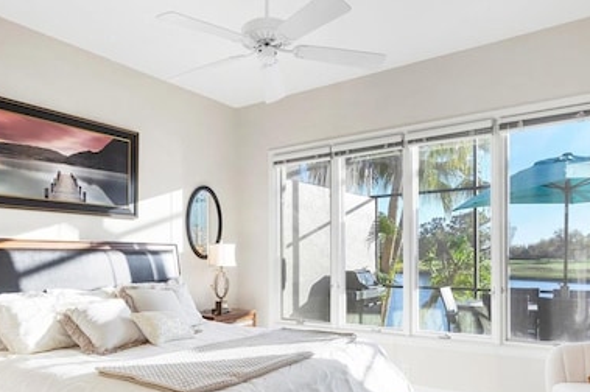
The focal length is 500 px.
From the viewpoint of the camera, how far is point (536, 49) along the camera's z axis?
411 centimetres

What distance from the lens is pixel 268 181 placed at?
5451 millimetres

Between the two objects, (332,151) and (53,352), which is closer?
(53,352)

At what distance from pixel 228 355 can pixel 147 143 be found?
261 cm

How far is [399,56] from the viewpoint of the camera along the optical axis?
4482mm

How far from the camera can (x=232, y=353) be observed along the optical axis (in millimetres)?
2698

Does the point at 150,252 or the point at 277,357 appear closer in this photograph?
the point at 277,357

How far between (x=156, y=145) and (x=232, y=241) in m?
1.43

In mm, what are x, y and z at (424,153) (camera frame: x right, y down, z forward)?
(1144, -368, 4632)

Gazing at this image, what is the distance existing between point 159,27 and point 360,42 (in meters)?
1.56

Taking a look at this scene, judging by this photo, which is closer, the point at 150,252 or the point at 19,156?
the point at 19,156

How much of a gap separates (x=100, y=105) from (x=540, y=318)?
3.99 m

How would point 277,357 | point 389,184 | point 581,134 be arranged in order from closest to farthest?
point 277,357 → point 581,134 → point 389,184

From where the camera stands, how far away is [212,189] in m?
5.32

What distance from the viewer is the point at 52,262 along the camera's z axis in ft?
11.5

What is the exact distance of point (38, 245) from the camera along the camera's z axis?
11.4 ft

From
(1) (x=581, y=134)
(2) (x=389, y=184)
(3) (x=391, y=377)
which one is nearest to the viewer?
(3) (x=391, y=377)

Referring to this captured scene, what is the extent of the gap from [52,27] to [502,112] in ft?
11.6

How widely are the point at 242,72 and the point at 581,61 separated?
8.85ft

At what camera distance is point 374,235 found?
4828 mm

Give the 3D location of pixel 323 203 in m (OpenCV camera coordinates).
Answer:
(0.28, 0.09, 5.21)

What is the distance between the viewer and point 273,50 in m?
2.78

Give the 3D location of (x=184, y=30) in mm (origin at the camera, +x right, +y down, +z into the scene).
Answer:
(-835, -1223, 3769)
